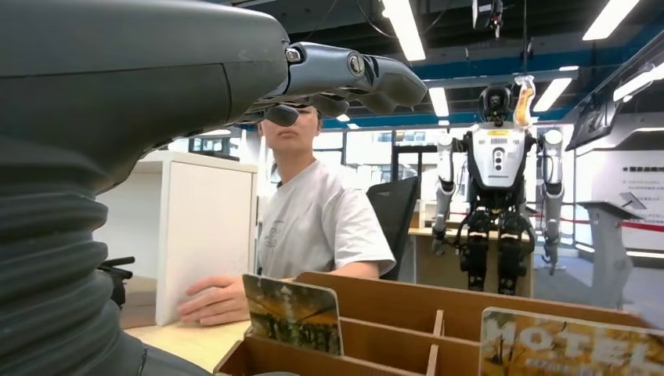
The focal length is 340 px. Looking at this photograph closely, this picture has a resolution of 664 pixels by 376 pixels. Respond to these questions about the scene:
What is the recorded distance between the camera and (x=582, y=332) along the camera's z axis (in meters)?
0.108

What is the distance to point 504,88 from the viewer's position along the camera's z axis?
1.823 m

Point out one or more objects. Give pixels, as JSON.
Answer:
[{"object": "cards", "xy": [294, 311]}]
